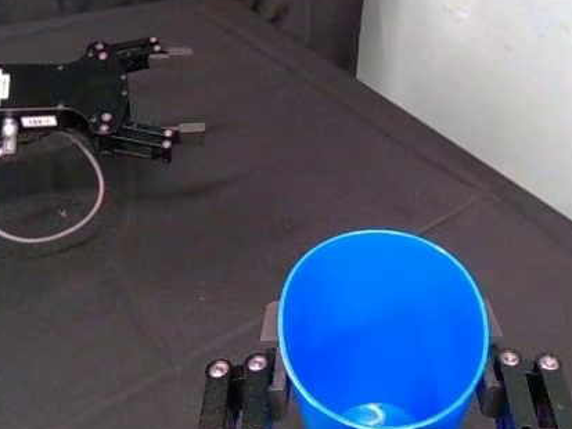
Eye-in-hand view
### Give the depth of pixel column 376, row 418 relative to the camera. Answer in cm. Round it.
Estimated at 21 centimeters.

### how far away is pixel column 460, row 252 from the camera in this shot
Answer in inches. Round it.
I'd say 17 inches.

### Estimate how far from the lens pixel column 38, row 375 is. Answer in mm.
Around 352 millimeters.

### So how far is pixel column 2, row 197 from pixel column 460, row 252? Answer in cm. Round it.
Straight line: 38 centimeters.

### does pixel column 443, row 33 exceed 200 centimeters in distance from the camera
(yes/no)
No.

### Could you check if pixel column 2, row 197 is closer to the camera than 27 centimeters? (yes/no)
No.

